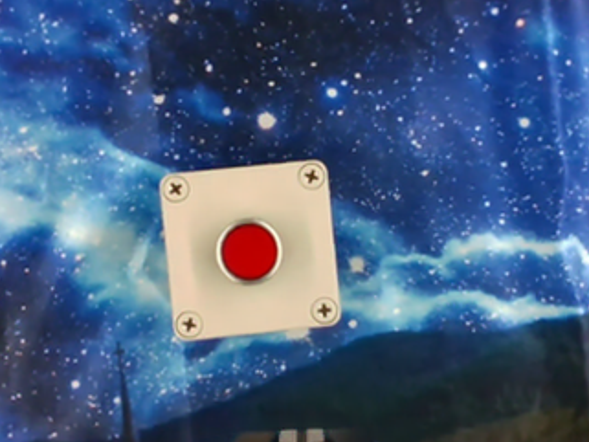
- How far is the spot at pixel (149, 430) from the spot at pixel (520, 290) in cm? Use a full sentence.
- In the real scene, the spot at pixel (149, 430) and the spot at pixel (520, 290) are separated by 20.1 cm, point to point.
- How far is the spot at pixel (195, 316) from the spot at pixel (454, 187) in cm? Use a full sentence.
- In the real scene, the spot at pixel (195, 316) and the spot at pixel (454, 187) are separated by 15.5 cm, point to point.
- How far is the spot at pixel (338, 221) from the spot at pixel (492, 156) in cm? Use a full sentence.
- In the real scene, the spot at pixel (338, 221) and the spot at pixel (492, 156) are separated by 8.5 cm, point to point.
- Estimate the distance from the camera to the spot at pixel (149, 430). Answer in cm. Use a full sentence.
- Measured from the camera, the spot at pixel (149, 430) is 41.8 cm away.
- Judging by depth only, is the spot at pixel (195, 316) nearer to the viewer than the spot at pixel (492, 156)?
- Yep.
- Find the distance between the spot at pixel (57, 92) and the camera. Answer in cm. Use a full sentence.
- Measured from the camera, the spot at pixel (57, 92) is 41.9 cm away.
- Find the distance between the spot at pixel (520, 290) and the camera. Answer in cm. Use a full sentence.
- Relative to the camera, the spot at pixel (520, 290) sits at a depth of 42.0 cm.
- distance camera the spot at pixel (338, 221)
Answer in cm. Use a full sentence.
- The picture puts the spot at pixel (338, 221) at a depth of 42.0 cm.
